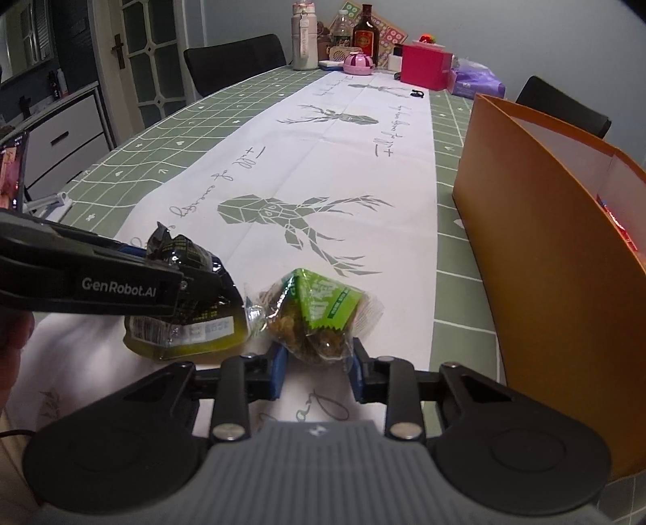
What does the green label at [328, 303] measure across (metres)? Return JSON.
Answer:
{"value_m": 0.026}
